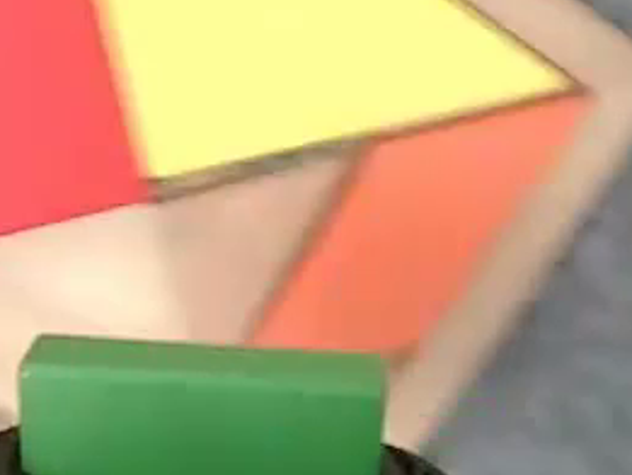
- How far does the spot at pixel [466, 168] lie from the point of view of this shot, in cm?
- 18.9 centimetres
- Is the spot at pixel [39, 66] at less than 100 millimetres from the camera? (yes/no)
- No
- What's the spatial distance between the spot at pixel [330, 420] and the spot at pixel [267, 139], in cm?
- 7.6 centimetres
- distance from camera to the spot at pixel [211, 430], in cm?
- 11.6 centimetres
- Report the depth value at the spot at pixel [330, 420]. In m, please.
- 0.116 metres
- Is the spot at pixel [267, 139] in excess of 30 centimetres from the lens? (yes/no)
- No
